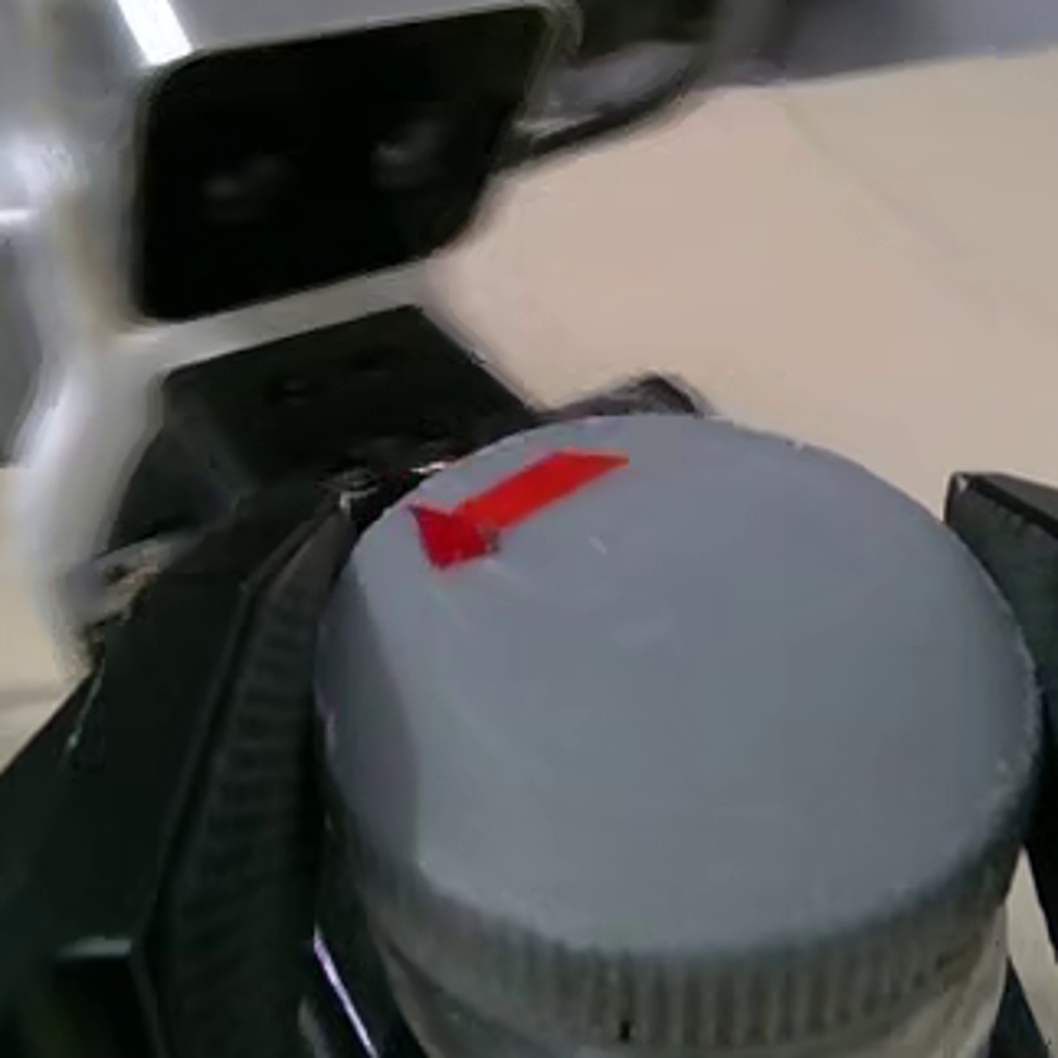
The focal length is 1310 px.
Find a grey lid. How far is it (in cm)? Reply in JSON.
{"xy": [676, 728], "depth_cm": 7.6}
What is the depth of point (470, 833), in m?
0.073
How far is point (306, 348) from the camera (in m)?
0.152
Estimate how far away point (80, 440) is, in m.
0.153
